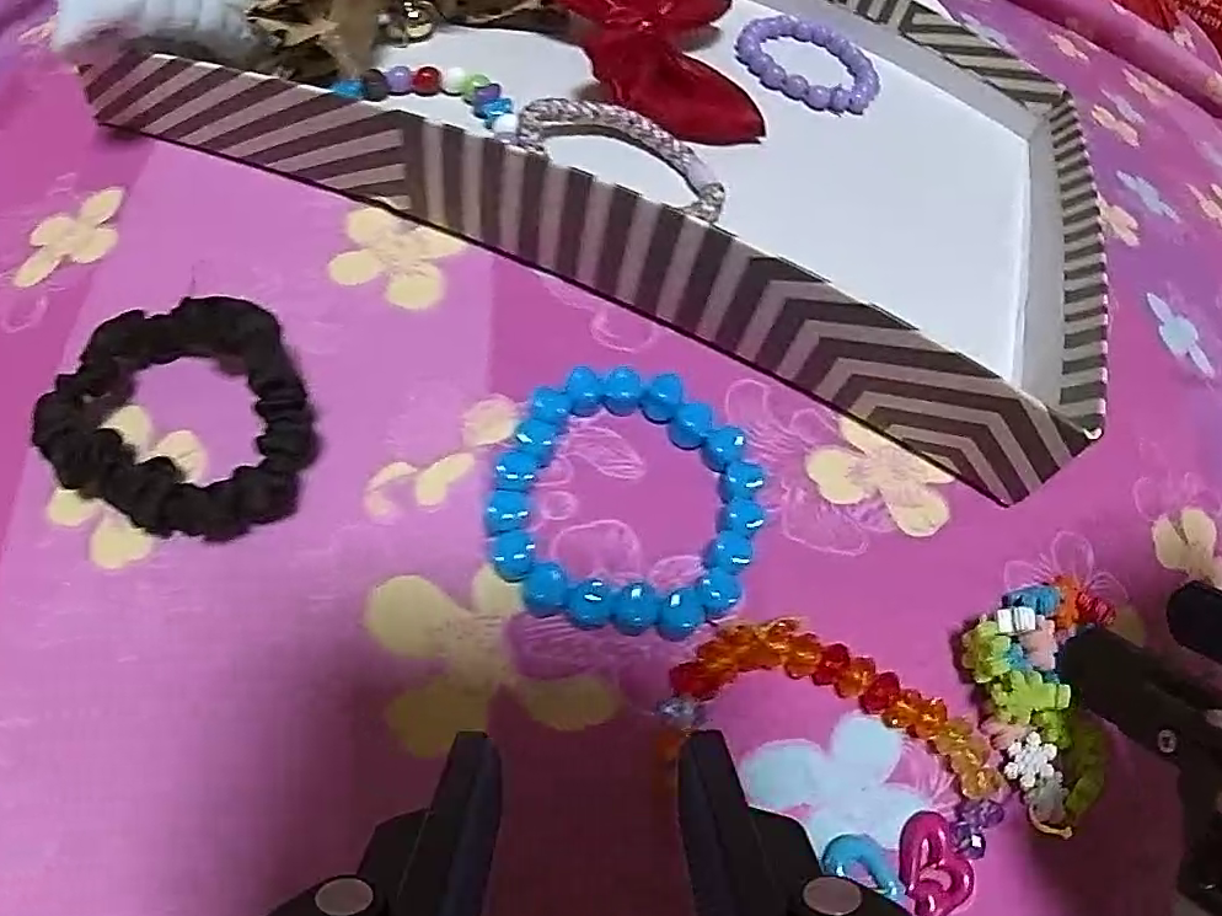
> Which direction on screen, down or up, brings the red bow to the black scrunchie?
Down.
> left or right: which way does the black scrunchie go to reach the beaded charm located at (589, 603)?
Right.
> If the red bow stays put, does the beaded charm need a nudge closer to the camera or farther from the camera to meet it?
Farther.
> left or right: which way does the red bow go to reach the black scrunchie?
Left.
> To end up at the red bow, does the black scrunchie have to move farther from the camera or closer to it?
Farther.
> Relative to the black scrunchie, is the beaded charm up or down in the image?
Down.
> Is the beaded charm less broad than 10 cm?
Yes.
